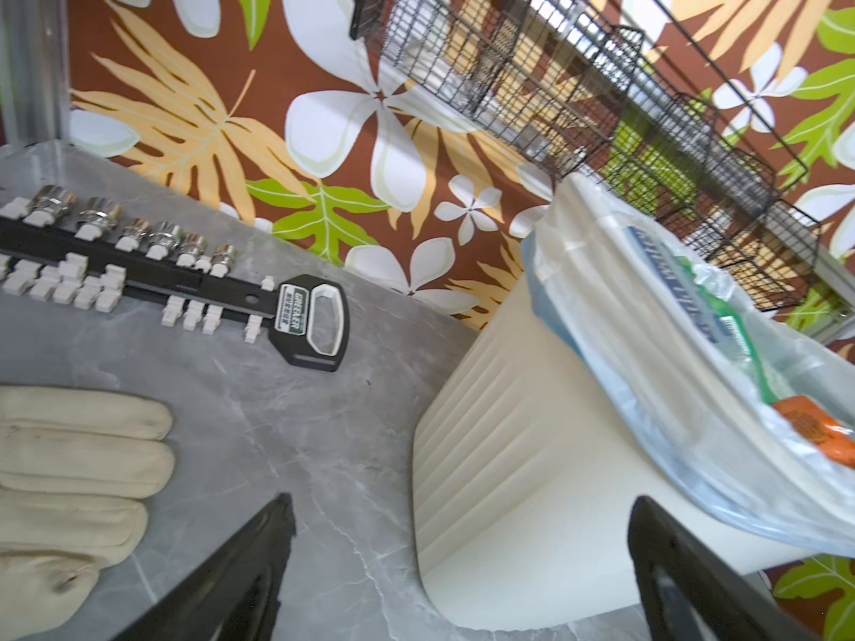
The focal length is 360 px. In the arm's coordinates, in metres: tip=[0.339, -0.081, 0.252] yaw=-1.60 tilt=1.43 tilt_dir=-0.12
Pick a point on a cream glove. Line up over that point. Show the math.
Cream glove: pixel (57, 457)
Where the gripper would land: below the image
Error right in the image ≈ -0.158 m
Error up in the image ≈ 0.091 m
Image right, in the arm's axes = (cos(yaw), sin(yaw)) = (cos(-1.60), sin(-1.60)) = (-0.029, -1.000)
Image up, in the arm's axes = (-sin(yaw), cos(yaw)) = (1.000, -0.029)
Move = error right × image right + error up × image up = -0.158 × (-0.029, -1.000) + 0.091 × (1.000, -0.029) = (0.096, 0.155) m
Goal = tip + move = (0.339, -0.081) + (0.096, 0.155) = (0.435, 0.074) m
Distance to move = √(0.096² + 0.155²) = 0.182 m
Lined up already (within 0.02 m)? 0.182 ≥ 0.02, so no
